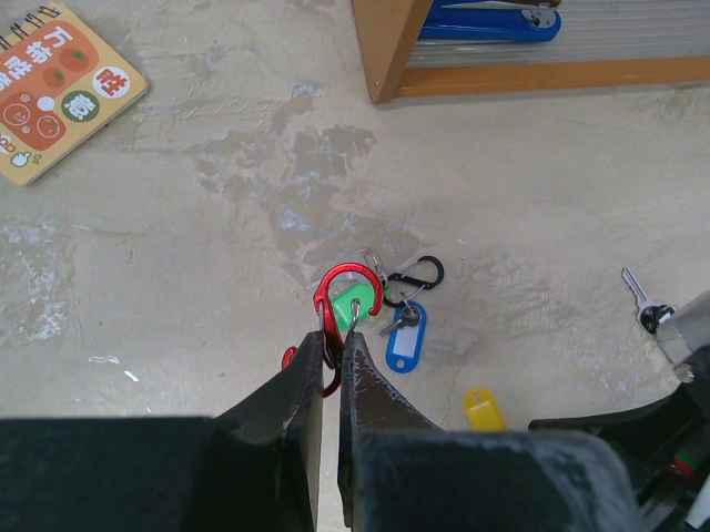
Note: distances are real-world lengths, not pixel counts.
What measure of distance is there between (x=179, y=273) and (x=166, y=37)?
6.80 inches

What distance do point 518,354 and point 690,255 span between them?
17.6cm

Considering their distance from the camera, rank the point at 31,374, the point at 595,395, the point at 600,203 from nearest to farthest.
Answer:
the point at 31,374 < the point at 595,395 < the point at 600,203

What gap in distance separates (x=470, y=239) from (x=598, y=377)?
137mm

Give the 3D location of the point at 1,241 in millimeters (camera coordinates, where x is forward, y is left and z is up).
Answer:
(263, 222, 18)

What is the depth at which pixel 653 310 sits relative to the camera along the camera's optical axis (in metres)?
0.325

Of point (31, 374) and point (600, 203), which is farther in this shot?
point (600, 203)

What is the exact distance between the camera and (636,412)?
8.45 inches

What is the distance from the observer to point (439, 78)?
0.307 metres

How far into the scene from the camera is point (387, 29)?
10.24 inches

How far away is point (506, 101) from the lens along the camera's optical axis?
34.3cm

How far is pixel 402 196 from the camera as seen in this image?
1.027ft

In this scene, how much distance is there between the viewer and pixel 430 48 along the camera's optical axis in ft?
1.089

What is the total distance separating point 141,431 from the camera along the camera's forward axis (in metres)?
0.032

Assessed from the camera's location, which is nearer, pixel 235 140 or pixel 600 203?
pixel 235 140

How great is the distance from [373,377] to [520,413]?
0.238m

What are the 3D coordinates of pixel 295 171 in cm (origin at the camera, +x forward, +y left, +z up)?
(30.3, 4.6, 6.9)
